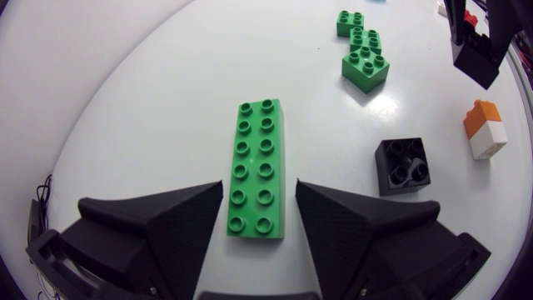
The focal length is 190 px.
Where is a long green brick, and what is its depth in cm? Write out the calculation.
Pixel: (256, 167)
Endpoints: (231, 168), (284, 168)
Span in pixels = 284 - 231 = 53 px
Real span ≈ 3.2 cm
Distance = focal length · real span / span in pixels = 190 · 3.2 / 53 = 11.5 cm
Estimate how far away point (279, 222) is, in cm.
9.5
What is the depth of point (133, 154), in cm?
18.8
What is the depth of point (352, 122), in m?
0.130
